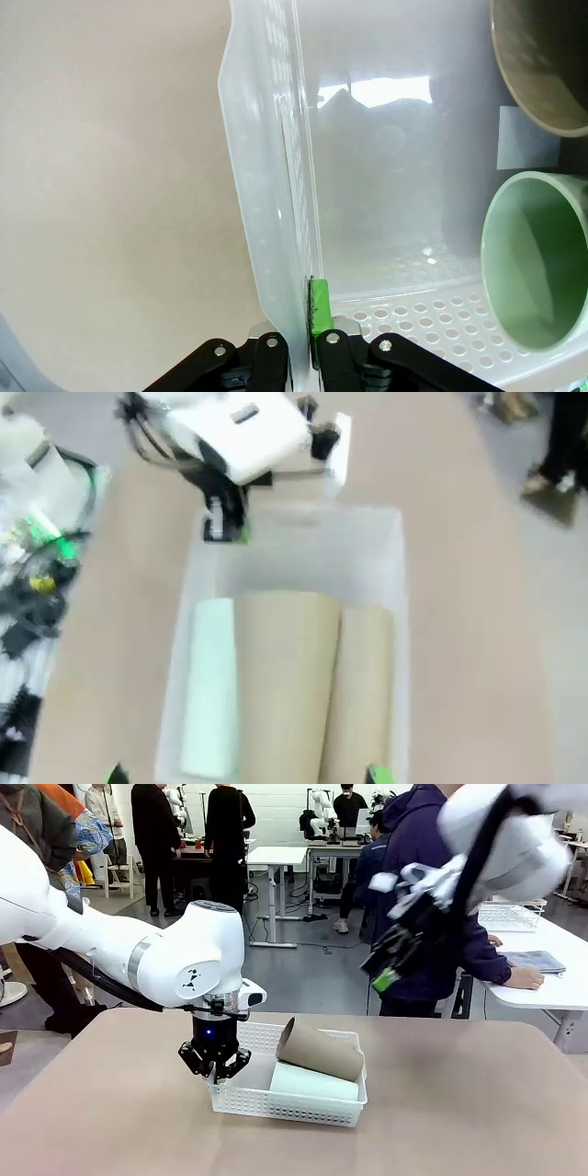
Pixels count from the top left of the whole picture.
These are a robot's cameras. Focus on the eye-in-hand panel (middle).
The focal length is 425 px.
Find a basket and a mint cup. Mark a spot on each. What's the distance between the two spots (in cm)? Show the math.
Basket: pixel (401, 588), depth ≈ 36.8 cm
Mint cup: pixel (213, 686), depth ≈ 36.0 cm
Gap across the image ≈ 19.0 cm
Depth gap = 36.8 − 36.0 = 0.8 cm
Total distance = √(gap across the image² + depth gap²) = √(19.0² + 0.8²) = 19.0 cm
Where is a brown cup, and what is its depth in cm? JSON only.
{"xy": [288, 686], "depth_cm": 30.0}
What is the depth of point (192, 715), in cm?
36.6
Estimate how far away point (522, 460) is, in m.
1.528
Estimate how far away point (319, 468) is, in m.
0.552
